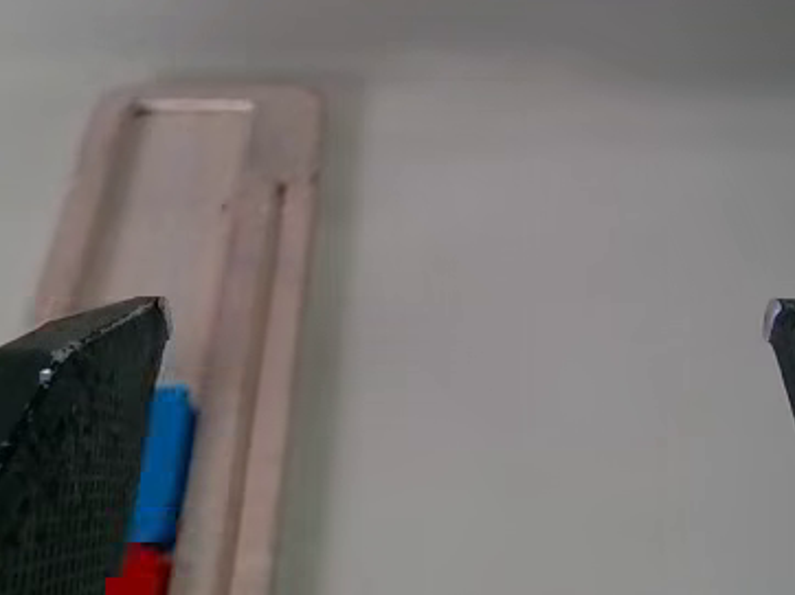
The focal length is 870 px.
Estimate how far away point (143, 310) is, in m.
0.095
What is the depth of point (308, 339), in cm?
18.9
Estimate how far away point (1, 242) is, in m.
0.209
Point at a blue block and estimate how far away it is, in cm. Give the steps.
Position in the image: (170, 413)
Endpoints: (151, 543), (177, 385)
Apparent size = sqrt((177 - 151)**2 + (543 - 385)**2) = 160 px
Real size ~ 3.1 cm
Distance from the camera = focal length * real size / apparent size = 870 * 3.1 / 160 = 16.9 cm
